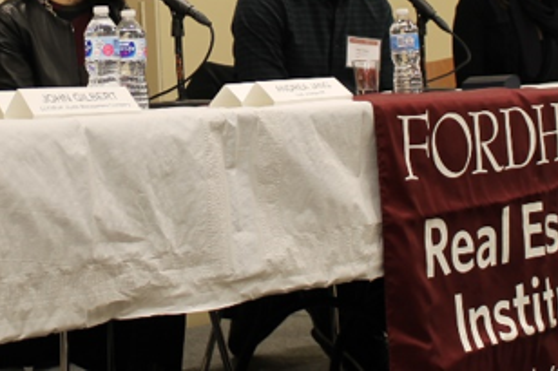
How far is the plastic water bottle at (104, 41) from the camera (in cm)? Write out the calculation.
Edges: (100, 5), (102, 86)
True size ~ 14.6 cm
Size in the image = sqrt((102 - 100)**2 + (86 - 5)**2) = 81 px
Focal length ~ 1060 px
Depth = focal length * true size / size in the image = 1060 * 14.6 / 81 = 191.1 cm
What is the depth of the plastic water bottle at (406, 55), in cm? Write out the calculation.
Edges: (402, 7), (409, 93)
True size ~ 18.2 cm
Size in the image = sqrt((409 - 402)**2 + (93 - 7)**2) = 86 px
Depth = focal length * true size / size in the image = 1060 * 18.2 / 86 = 224.3 cm
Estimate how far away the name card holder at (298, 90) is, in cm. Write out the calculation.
Edges: (242, 102), (352, 93)
True size ~ 17.2 cm
Size in the image = sqrt((352 - 242)**2 + (102 - 93)**2) = 110 px
Depth = focal length * true size / size in the image = 1060 * 17.2 / 110 = 165.7 cm
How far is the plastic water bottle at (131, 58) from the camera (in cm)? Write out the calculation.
Edges: (133, 8), (139, 107)
True size ~ 17.5 cm
Size in the image = sqrt((139 - 133)**2 + (107 - 8)**2) = 99 px
Depth = focal length * true size / size in the image = 1060 * 17.5 / 99 = 187.4 cm
